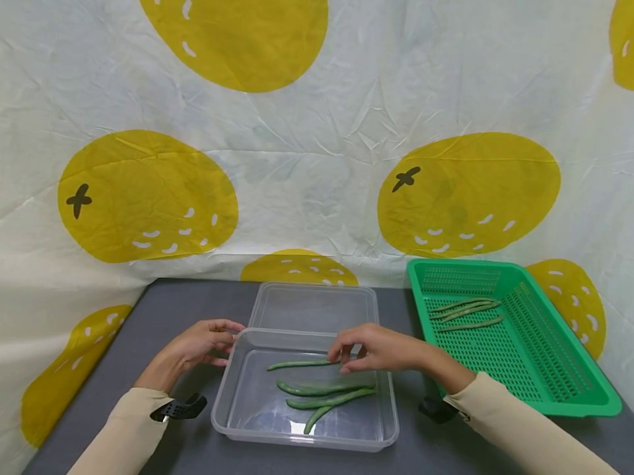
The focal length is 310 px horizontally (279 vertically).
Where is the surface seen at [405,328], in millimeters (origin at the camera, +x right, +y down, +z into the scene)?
(197, 225, 694)

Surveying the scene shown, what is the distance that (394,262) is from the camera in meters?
0.731

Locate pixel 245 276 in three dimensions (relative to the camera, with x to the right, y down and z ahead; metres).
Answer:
(-0.184, 0.111, 0.790)

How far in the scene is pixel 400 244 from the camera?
70.7 cm

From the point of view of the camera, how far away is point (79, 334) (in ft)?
1.759

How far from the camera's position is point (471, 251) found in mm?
710

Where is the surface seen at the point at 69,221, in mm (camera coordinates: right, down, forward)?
(-419, -31, 513)

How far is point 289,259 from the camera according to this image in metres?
0.743

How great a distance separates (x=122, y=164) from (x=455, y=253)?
71.7 cm

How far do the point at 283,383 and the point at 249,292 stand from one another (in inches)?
10.49

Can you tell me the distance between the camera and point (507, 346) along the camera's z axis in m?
0.655

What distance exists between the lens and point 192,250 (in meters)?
0.714

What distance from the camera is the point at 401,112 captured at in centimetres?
50.6

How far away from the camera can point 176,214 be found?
2.144 ft

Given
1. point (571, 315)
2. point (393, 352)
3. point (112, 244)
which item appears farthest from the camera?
point (571, 315)

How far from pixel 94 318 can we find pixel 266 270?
36.4 centimetres

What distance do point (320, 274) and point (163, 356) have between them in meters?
0.407

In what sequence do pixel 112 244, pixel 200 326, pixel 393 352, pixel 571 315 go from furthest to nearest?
pixel 571 315 → pixel 112 244 → pixel 200 326 → pixel 393 352

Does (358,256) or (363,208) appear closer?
(363,208)

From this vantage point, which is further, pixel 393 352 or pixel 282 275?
pixel 282 275

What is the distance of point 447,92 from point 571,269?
19.92 inches

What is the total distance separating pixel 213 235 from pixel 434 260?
0.503m

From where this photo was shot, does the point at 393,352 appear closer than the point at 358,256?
Yes
